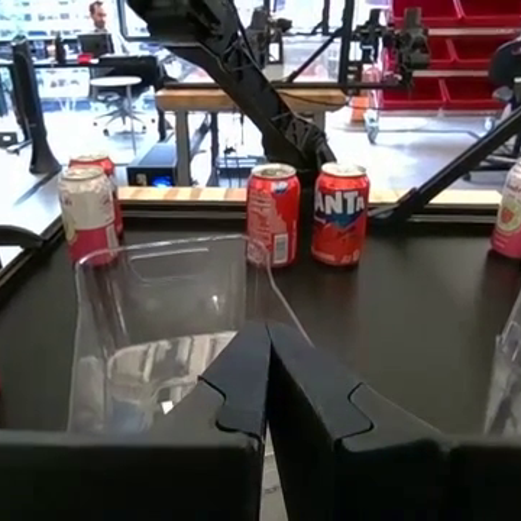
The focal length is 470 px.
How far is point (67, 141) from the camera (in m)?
3.74
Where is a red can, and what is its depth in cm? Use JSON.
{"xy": [342, 185], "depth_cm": 56.0}
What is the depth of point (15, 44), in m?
3.40
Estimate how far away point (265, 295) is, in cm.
47.5
